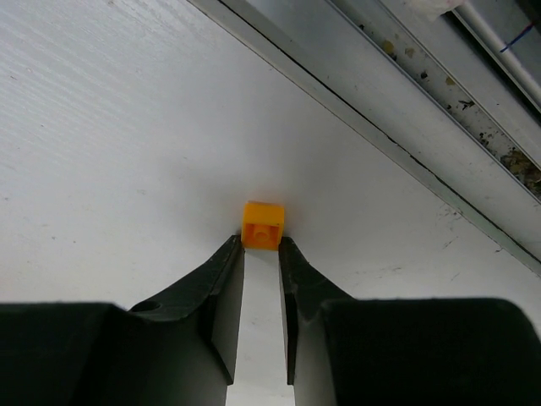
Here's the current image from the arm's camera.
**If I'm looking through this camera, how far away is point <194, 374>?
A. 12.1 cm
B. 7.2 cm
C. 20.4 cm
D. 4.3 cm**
B

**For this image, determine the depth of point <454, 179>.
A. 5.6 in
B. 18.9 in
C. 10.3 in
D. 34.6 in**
A

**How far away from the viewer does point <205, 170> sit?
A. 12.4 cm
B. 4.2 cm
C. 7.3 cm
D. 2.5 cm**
A

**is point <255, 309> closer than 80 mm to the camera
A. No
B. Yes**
A

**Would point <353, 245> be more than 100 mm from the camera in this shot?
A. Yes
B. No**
A

